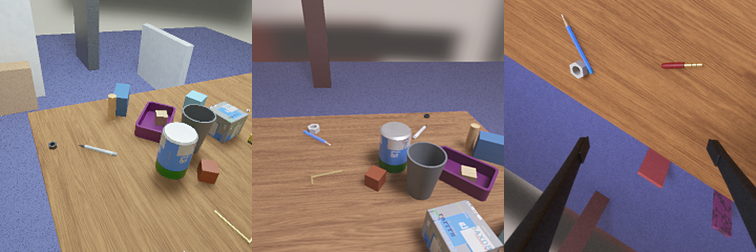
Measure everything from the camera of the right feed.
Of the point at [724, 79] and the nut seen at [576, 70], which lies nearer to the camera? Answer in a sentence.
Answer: Checking the point at [724, 79] against the nut seen at [576, 70], the one with less depth is the point at [724, 79].
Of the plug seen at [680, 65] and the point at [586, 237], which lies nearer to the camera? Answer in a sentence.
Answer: Checking the plug seen at [680, 65] against the point at [586, 237], the one with less depth is the plug seen at [680, 65].
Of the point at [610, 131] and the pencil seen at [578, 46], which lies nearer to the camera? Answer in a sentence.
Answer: Checking the point at [610, 131] against the pencil seen at [578, 46], the one with less depth is the pencil seen at [578, 46].
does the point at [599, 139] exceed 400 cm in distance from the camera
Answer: nope
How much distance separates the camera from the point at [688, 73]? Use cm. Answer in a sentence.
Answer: The z-distance from the camera to the point at [688, 73] is 30.6 cm.
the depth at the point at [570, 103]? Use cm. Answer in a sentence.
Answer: The distance between the lens and the point at [570, 103] is 188.3 cm.
